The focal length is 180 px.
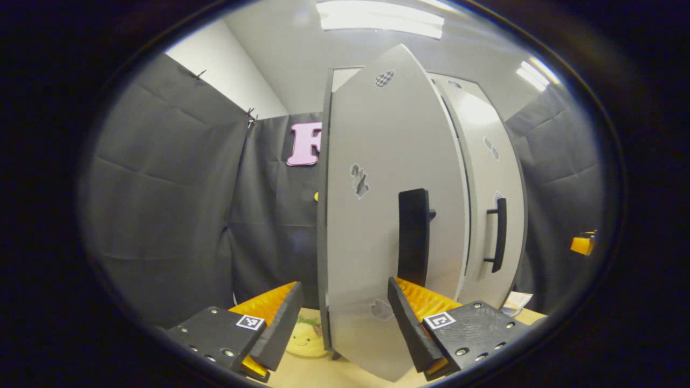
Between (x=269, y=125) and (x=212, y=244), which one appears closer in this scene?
(x=212, y=244)

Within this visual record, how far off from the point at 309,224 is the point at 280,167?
3.75 inches

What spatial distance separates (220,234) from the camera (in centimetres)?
17.5

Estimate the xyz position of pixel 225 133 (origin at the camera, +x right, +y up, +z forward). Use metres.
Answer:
(-0.172, 0.103, 0.189)

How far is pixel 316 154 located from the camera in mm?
220

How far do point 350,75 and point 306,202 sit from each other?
0.539 ft

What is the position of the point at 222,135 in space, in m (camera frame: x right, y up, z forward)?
(-0.172, 0.097, 0.185)

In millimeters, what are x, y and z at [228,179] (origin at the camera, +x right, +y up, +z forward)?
(-158, 25, 197)

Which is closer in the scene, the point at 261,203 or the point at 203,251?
the point at 203,251

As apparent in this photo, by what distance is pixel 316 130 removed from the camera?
0.23 metres

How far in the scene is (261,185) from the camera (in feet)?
0.69

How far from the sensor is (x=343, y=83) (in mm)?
104

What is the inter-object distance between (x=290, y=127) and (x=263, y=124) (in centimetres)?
5.3

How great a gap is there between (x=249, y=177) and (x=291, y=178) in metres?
0.06

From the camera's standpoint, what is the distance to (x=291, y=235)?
0.652 feet

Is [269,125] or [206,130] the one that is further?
[269,125]

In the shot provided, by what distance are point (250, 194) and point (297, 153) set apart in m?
0.09

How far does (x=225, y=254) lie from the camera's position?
0.569ft

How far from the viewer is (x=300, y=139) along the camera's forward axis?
22.5 cm

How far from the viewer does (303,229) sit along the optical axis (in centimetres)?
20.0

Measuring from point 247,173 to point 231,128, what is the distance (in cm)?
8.8
